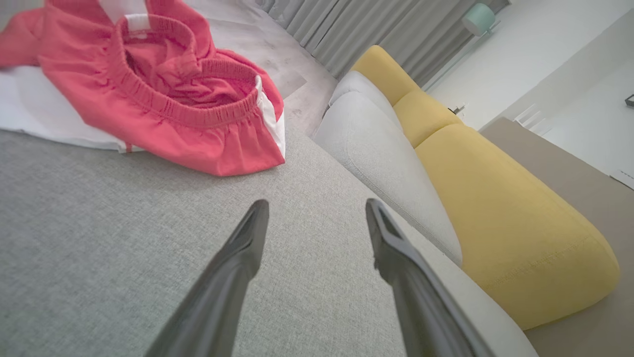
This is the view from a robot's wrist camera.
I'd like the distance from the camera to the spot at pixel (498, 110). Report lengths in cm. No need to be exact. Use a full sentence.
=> Relative to the camera, the spot at pixel (498, 110) sits at a depth of 172cm.
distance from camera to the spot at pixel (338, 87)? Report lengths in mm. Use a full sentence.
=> Along the camera's viewing axis, the spot at pixel (338, 87) is 2188mm out.
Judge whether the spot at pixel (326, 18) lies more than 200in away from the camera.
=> No
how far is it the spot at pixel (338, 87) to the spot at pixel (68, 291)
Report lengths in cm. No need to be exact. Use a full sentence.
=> Between the spot at pixel (338, 87) and the spot at pixel (68, 291), the distance is 231cm.
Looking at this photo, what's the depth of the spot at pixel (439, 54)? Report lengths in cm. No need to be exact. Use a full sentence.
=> From where the picture was taken, the spot at pixel (439, 54) is about 321cm away.
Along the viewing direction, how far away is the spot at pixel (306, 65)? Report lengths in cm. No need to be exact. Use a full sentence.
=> From where the picture was taken, the spot at pixel (306, 65) is about 267cm away.
